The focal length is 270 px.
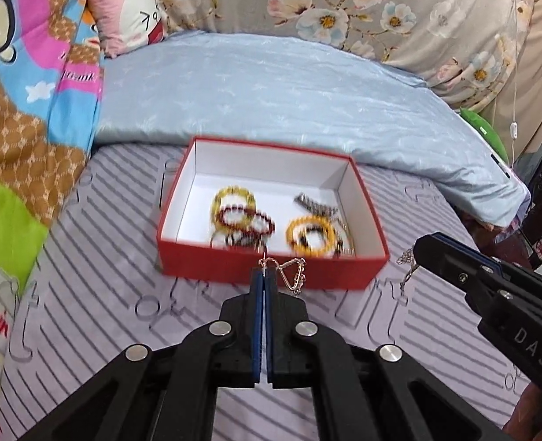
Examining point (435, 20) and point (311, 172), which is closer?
point (311, 172)

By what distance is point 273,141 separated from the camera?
1.428ft

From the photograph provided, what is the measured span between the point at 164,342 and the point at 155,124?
339 millimetres

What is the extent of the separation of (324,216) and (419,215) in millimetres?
188

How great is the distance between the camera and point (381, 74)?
97.9cm

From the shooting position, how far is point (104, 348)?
199mm

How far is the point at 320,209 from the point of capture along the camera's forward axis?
361 millimetres

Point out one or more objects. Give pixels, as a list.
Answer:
- thin chain (292, 273)

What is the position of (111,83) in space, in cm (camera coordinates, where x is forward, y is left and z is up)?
(49.1, 37.2, 31.3)

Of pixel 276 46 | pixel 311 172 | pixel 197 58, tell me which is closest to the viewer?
pixel 311 172

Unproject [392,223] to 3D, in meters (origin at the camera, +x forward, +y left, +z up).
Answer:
(0.388, -0.188, -0.007)

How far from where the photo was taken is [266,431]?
184 millimetres

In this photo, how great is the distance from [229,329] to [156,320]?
0.194 metres

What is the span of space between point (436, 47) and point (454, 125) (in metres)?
0.433

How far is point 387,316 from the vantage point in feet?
0.919

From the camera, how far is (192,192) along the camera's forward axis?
1.188 feet

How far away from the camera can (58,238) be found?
26.0 centimetres
